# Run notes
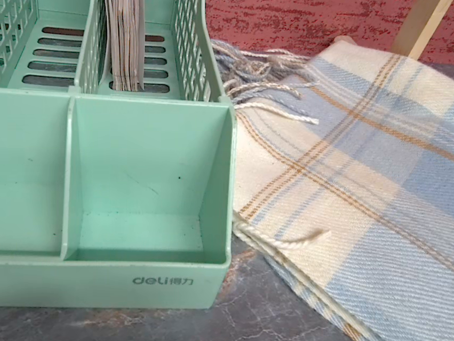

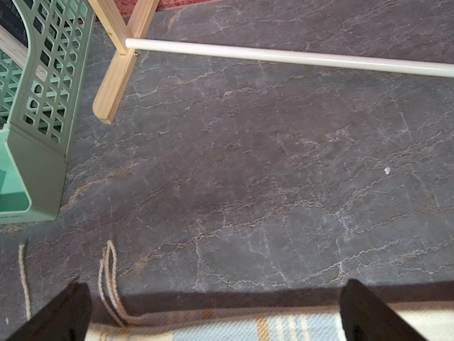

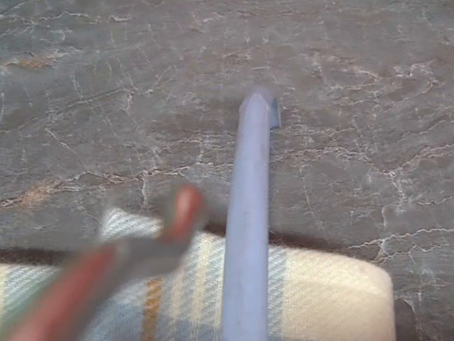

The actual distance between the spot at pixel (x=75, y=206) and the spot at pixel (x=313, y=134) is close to 148 millimeters.
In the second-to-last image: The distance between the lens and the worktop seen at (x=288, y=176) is 289 millimeters.
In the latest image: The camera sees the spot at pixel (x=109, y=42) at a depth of 327 millimeters.
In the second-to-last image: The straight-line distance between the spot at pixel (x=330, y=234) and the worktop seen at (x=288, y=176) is 66 millimeters.
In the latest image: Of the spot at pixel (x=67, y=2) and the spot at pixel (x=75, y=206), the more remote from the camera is the spot at pixel (x=67, y=2).
